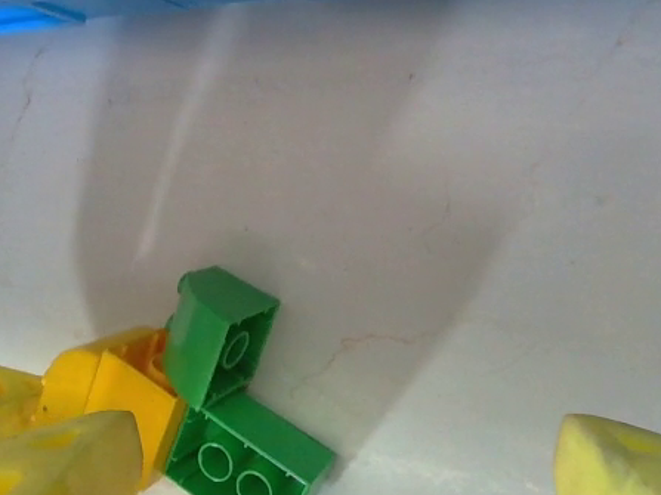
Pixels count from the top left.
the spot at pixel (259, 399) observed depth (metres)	0.206
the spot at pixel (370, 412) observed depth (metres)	0.189
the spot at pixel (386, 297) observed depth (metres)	0.182
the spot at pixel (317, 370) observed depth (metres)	0.196
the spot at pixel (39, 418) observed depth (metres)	0.207
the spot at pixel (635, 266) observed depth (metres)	0.153
